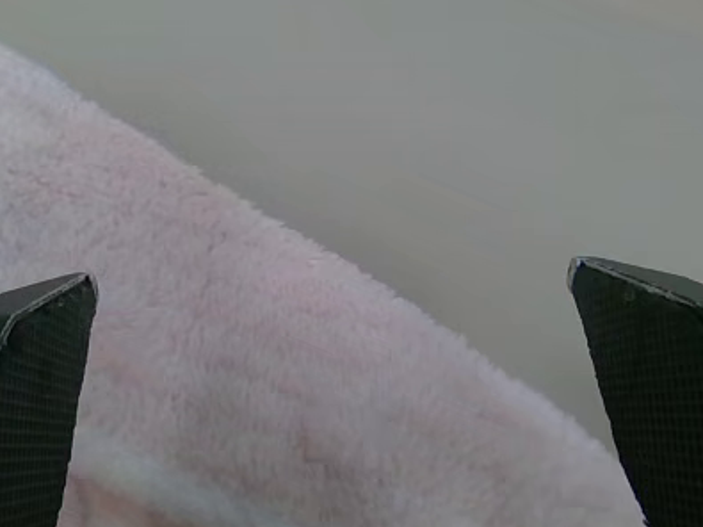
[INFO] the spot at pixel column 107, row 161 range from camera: 19.1 centimeters
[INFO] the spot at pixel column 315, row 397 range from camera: 15.1 centimeters
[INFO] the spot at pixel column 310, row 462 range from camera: 14.1 centimeters
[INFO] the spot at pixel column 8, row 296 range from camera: 8.5 centimeters
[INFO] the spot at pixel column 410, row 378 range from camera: 15.7 centimeters
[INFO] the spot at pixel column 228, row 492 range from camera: 13.4 centimeters
